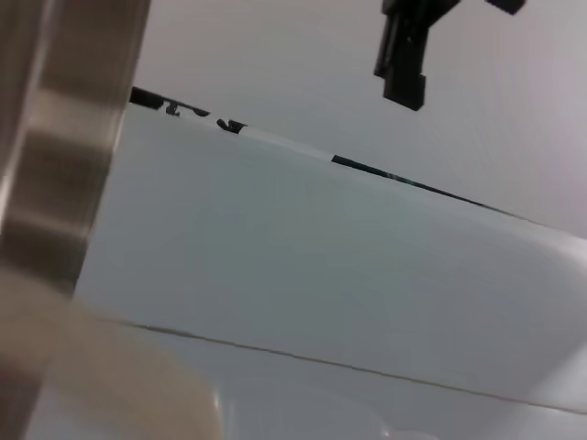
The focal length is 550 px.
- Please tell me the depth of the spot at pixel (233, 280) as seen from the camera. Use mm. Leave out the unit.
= 652
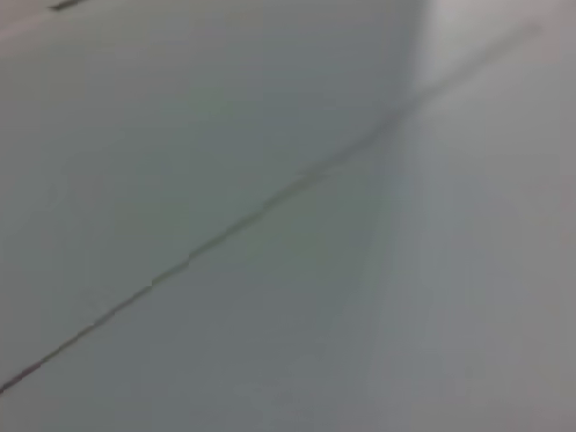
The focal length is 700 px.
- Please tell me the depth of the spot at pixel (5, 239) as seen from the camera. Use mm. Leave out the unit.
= 634
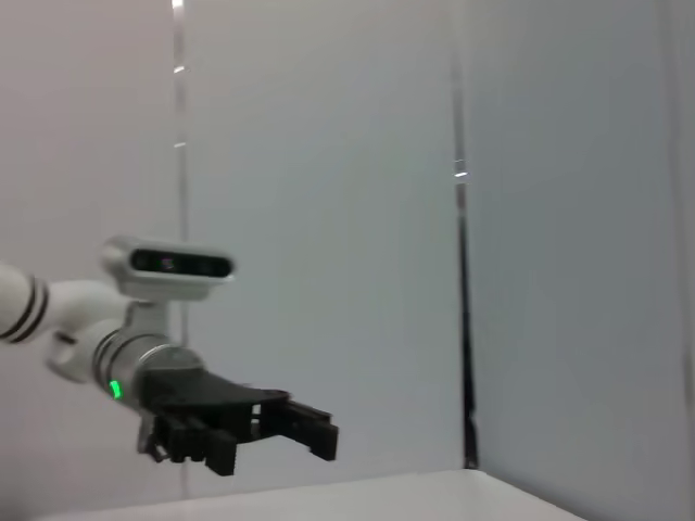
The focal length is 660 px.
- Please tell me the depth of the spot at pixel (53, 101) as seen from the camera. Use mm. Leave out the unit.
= 795
